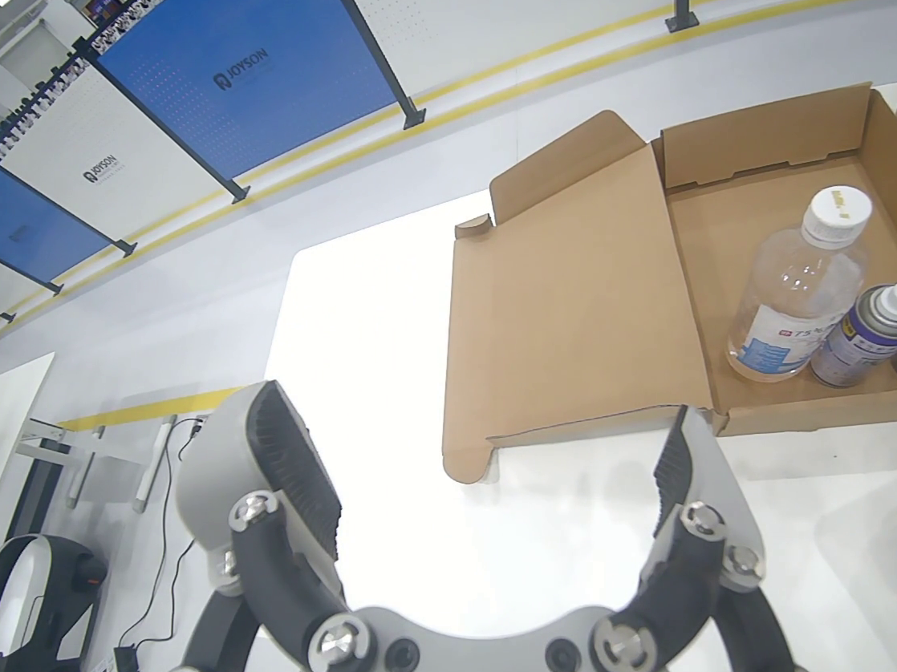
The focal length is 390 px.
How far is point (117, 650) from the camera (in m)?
1.329
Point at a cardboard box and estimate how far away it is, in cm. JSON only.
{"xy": [595, 306], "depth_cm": 38.1}
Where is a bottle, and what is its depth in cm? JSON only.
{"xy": [805, 280], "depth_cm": 22.7}
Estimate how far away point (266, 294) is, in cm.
206.8
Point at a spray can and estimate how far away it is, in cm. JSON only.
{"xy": [884, 321], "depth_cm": 23.7}
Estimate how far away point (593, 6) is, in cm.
176.4
